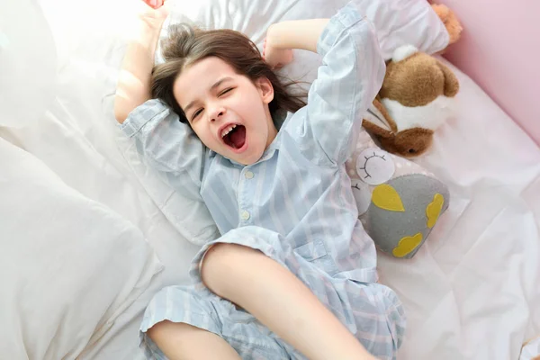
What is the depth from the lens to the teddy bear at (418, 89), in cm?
113.3
